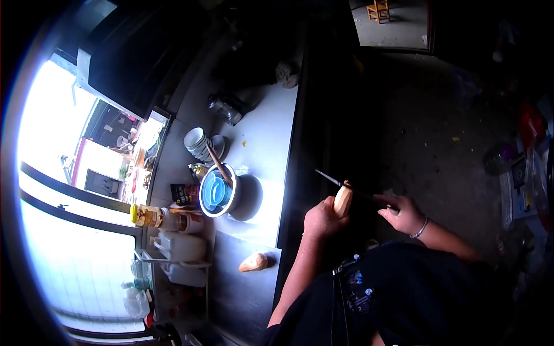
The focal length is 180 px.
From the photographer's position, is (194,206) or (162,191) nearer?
(162,191)

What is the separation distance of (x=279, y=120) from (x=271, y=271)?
2.290 feet

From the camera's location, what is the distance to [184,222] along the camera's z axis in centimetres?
79.5

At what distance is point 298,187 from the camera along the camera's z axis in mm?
852

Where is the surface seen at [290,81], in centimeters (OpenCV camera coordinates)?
(-0.1, -53.2, 87.5)

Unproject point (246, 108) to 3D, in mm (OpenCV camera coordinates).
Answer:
(-259, -403, 945)

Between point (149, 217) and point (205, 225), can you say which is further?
point (205, 225)

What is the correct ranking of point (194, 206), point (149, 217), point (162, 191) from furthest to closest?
point (194, 206)
point (162, 191)
point (149, 217)

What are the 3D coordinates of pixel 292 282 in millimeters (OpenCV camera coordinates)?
(3, 218, 329)

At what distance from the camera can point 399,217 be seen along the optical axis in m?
0.319

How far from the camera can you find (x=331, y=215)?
0.406 m

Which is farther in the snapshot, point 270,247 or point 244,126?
point 244,126

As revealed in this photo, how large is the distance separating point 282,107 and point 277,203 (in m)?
0.483

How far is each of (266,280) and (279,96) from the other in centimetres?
90.3

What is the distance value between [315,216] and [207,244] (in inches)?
28.05

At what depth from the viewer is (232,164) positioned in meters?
0.901

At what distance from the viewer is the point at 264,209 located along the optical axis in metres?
0.866

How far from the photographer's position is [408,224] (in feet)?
1.018

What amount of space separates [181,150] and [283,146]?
0.587 m

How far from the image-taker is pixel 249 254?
0.723 m

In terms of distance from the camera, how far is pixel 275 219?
736mm

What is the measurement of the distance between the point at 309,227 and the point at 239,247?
1.594ft

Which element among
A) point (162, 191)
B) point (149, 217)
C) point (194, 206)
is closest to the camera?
point (149, 217)
